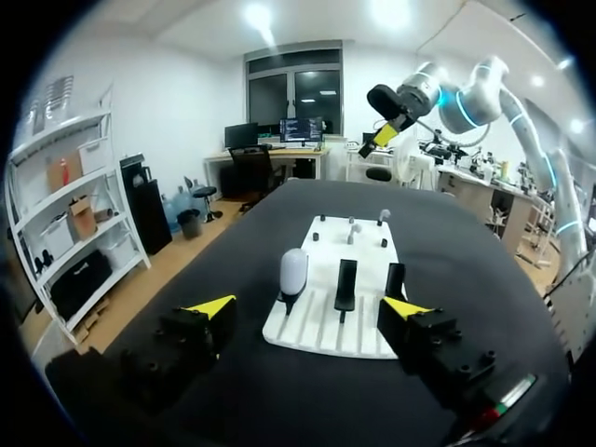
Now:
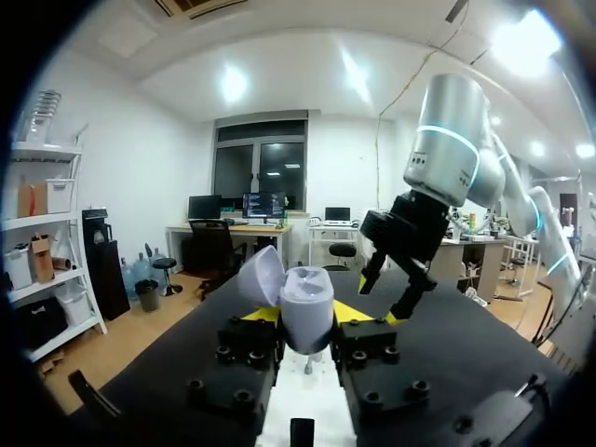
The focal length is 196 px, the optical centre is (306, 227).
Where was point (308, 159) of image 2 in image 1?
[344, 86]
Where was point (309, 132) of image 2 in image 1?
[344, 61]
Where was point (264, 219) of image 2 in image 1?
[302, 142]
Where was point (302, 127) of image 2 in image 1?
[336, 55]
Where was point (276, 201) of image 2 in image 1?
[313, 125]
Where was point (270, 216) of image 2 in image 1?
[308, 139]
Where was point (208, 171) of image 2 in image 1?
[241, 101]
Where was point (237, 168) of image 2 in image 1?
[272, 95]
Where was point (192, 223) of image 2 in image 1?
[229, 150]
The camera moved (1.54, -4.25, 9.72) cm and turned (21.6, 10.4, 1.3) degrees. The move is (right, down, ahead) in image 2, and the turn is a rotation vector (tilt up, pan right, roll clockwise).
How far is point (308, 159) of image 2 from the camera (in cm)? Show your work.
In image 1: (344, 86)
Lens distortion: too large to triangulate
Depth by eye ≈ 277.1 cm
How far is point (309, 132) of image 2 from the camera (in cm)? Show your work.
In image 1: (344, 61)
Lens distortion: too large to triangulate
Depth by eye ≈ 272.8 cm
